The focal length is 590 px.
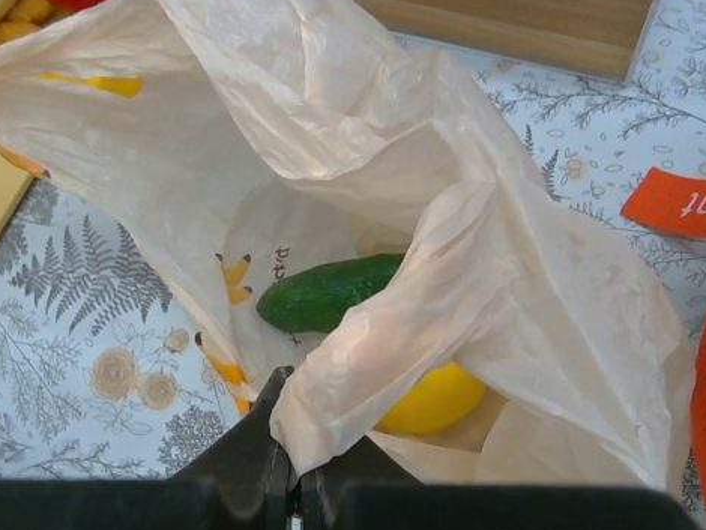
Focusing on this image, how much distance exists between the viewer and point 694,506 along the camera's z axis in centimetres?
33.6

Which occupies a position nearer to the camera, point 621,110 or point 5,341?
point 621,110

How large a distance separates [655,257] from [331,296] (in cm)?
20.9

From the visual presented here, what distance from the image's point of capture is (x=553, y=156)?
0.42m

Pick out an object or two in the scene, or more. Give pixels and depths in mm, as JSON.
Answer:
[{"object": "orange tag", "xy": [694, 201], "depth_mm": 375}, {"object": "dark green cucumber", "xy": [326, 295], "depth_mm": 335}]

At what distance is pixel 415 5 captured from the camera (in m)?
0.47

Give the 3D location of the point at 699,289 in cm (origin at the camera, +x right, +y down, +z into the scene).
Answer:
(21.0, 1.5, 37.4)

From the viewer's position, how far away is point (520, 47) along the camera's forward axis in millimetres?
439

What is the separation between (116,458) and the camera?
1.343 feet

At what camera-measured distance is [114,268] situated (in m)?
0.46

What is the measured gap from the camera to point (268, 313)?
35.2cm

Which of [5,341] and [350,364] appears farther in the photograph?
[5,341]

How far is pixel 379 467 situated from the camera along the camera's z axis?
3.32 inches

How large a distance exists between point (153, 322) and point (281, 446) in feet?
1.22

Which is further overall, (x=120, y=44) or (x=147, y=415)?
(x=147, y=415)

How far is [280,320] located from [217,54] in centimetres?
16.5

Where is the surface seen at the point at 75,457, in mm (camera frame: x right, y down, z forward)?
(-207, 143, 415)
